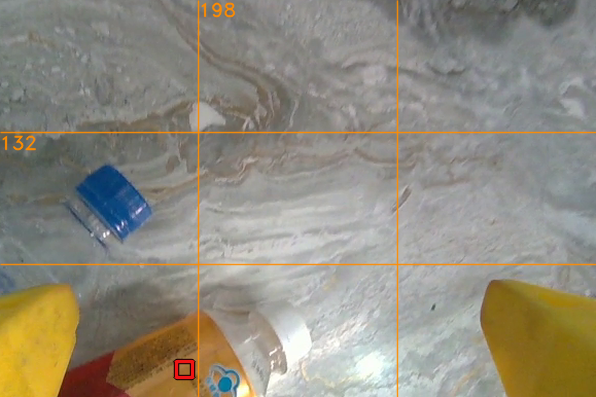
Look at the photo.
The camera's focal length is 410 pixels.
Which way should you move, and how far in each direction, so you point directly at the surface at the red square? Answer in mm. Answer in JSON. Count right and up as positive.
{"right_mm": -36, "up_mm": -75}
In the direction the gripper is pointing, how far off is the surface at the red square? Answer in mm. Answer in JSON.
{"estimate_mm": 38}
